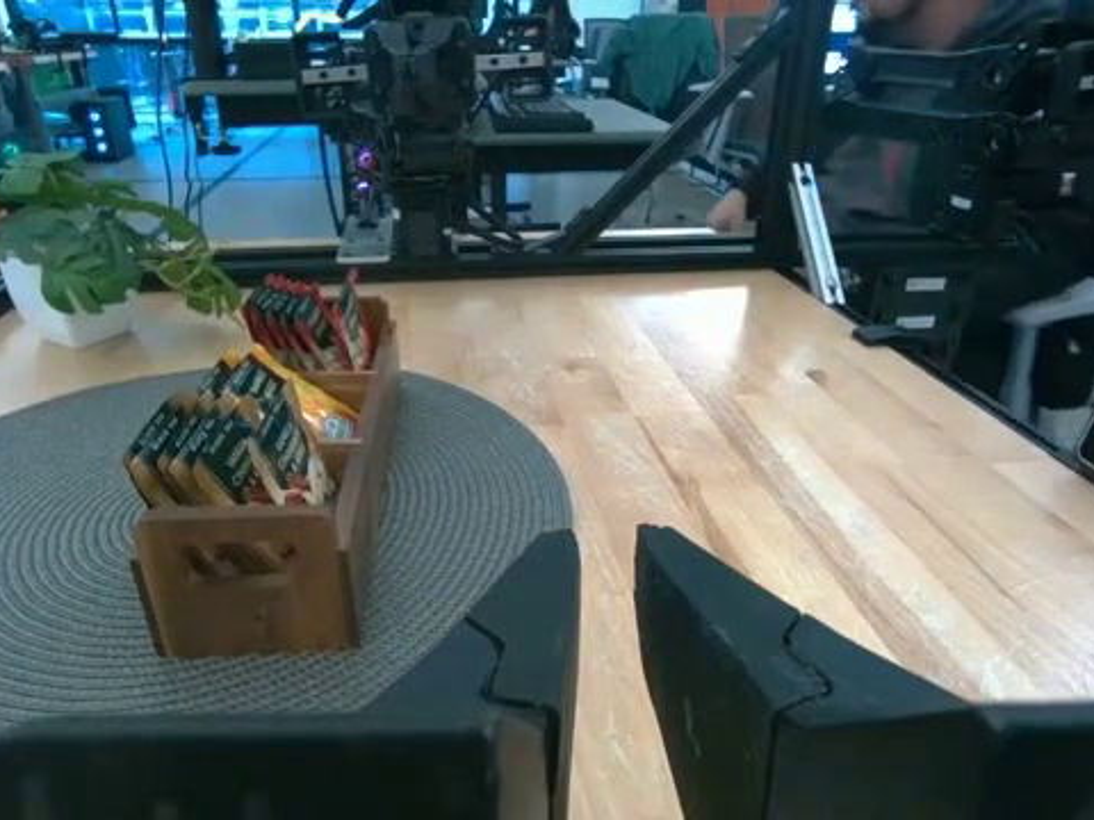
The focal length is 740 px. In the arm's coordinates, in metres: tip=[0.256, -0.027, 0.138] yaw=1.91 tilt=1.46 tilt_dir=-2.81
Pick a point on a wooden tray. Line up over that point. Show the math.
Wooden tray: pixel (251, 597)
Where the gripper would land: below the image
Offset right in the image ≈ -0.115 m
Offset up in the image ≈ 0.130 m
Image right, in the arm's axes = (cos(yaw), sin(yaw)) = (cos(1.91), sin(1.91)) = (-0.333, 0.943)
Image up, in the arm's axes = (-sin(yaw), cos(yaw)) = (-0.943, -0.333)
Move = offset right * image right + offset up * image up = -0.115 * (-0.333, 0.943) + 0.130 * (-0.943, -0.333) = (-0.084, -0.152) m
New position = tip + move = (0.256, -0.027) + (-0.084, -0.152) = (0.172, -0.179) m
Length of the move = sqrt((-0.084)^2 + (-0.152)^2) = 0.174 m
Lined up to begin with (within 0.02 m)? 0.174 >= 0.02, so no
